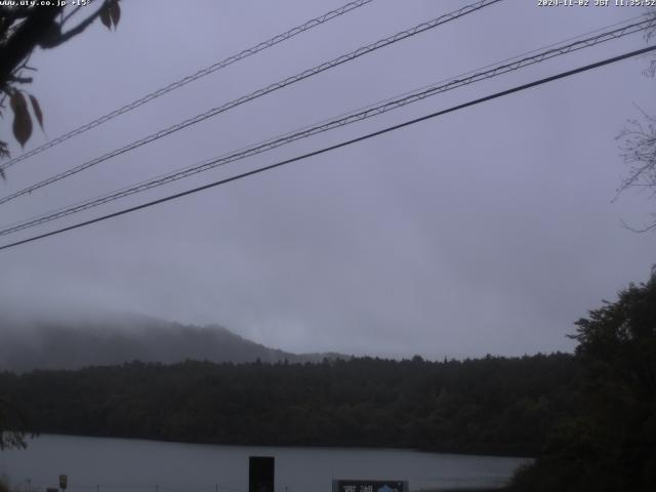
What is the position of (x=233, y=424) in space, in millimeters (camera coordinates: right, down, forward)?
(-5990, 11301, 48062)

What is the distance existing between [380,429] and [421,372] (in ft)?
20.8

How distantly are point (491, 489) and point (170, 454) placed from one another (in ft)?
60.0

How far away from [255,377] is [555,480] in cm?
2632

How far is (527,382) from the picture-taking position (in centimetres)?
4456

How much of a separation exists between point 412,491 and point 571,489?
245 inches

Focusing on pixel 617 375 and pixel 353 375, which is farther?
pixel 353 375

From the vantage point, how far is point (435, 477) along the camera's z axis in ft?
109

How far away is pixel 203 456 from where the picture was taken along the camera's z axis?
4069 cm

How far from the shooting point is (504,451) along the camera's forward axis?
4366 cm

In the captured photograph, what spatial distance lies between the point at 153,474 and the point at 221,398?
1209 cm

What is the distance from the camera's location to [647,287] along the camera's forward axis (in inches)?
977

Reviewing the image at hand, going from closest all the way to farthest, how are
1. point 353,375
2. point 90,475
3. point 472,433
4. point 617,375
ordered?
point 617,375
point 90,475
point 472,433
point 353,375

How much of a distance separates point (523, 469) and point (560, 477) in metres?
4.12

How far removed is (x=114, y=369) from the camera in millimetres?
49000

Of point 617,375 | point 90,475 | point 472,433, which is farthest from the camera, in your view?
point 472,433

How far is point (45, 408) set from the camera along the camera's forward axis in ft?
128

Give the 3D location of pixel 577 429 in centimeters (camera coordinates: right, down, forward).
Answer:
(987, 728, 3009)

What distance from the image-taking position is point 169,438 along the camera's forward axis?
155ft

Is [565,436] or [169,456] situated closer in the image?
[565,436]

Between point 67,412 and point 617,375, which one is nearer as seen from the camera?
point 617,375

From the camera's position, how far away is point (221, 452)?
4244cm

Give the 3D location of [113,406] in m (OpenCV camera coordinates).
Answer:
(-12.31, 9.20, 43.62)
